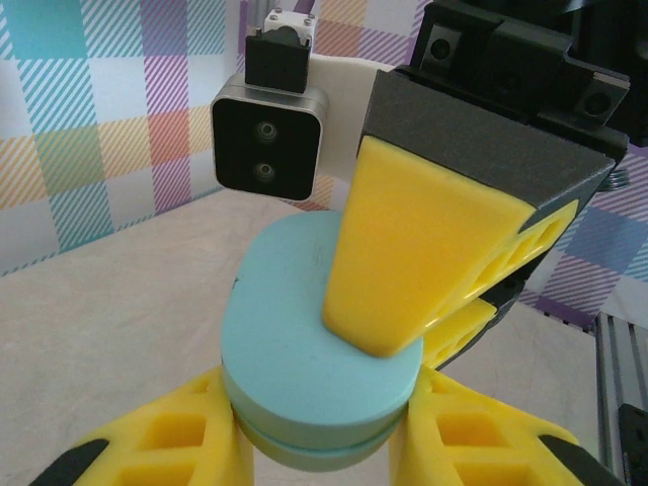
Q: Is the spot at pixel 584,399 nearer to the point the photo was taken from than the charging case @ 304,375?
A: No.
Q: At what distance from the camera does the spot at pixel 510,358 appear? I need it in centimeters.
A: ~52.7 centimeters.
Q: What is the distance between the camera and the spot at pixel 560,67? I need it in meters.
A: ~0.108 meters.
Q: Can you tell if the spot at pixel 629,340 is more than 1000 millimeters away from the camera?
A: No.
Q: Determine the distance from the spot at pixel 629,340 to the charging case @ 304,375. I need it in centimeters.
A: ~72.7 centimeters.
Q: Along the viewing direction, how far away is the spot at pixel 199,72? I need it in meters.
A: ~0.700 meters.
